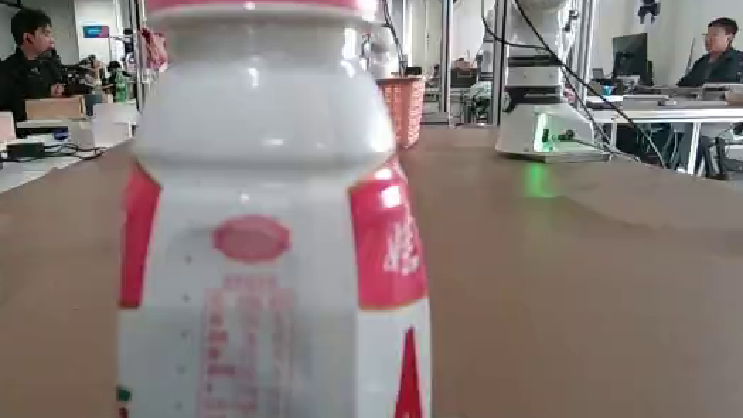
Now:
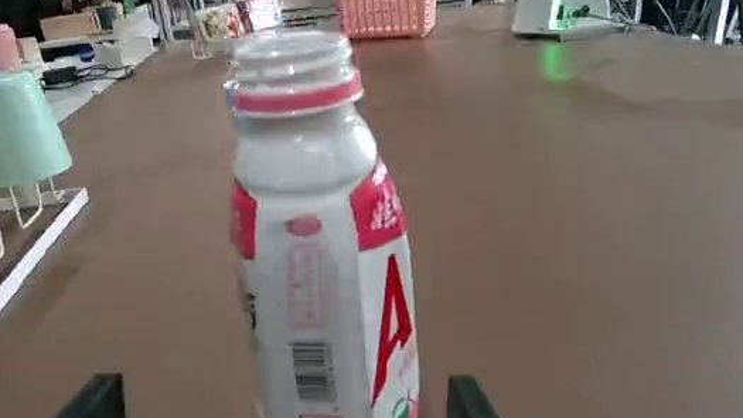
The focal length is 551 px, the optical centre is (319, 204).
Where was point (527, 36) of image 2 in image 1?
[511, 155]
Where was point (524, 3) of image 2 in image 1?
[508, 124]
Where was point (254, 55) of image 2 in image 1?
moved
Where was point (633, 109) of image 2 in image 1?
[627, 231]
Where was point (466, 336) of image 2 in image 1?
out of view
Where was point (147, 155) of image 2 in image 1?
[84, 233]
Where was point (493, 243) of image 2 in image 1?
[471, 370]
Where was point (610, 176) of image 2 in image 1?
[610, 299]
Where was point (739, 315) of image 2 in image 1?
out of view
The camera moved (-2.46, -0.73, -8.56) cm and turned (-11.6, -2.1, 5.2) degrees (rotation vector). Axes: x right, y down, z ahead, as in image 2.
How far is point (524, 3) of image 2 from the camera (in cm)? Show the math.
In image 1: (508, 124)
Lens distortion: small
Corrected for the turn = (508, 124) rotated by (11.6, 2.1, -5.2) degrees = (528, -16)
Disparity in y = -16 - 3 = -19 px
Pixels from centre = -16 - 204 = -220 px
Depth = (focal length × move down - pixels from centre × move ahead) / disparity = (551 × (-0.73) - (-220) × (-8.56)) / (-19) = (-402.23 - 1883.2) / (-19) = -2285.43 / (-19) = 120.3 cm
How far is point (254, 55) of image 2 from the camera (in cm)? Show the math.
In image 1: it moved, so can't triangulate
Estimated depth ≈ 15.4 cm
